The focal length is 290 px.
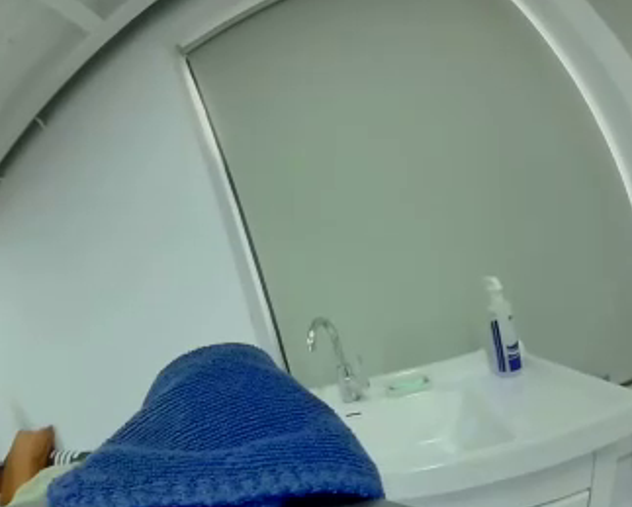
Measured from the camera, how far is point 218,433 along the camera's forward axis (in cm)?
7.1

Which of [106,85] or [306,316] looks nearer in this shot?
[306,316]

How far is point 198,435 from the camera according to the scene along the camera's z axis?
7.0 cm

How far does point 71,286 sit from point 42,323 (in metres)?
0.370

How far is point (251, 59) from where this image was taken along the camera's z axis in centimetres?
128.3

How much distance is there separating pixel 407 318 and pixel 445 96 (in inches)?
32.18

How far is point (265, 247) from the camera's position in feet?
3.793

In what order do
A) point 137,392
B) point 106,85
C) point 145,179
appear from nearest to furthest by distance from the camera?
point 137,392, point 145,179, point 106,85

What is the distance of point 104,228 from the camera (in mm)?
1126

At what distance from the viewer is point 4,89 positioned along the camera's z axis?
3.544 ft

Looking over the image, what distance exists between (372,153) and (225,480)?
1.177 metres

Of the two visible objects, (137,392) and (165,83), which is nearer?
(137,392)

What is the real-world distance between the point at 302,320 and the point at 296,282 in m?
0.140

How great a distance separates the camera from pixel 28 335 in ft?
3.753

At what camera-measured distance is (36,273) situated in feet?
3.893

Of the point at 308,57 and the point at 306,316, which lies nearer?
the point at 306,316

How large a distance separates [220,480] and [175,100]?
1435 mm

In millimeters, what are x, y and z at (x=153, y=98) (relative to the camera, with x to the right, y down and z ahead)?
(-674, -745, 1181)

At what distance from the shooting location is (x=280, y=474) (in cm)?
6.4

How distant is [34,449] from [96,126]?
5.952ft

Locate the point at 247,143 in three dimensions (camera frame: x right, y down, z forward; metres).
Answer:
(-0.264, -0.467, 1.227)

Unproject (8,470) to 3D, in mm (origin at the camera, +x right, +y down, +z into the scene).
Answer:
(-1613, 1161, 739)

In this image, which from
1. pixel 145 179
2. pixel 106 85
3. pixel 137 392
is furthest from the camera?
pixel 106 85
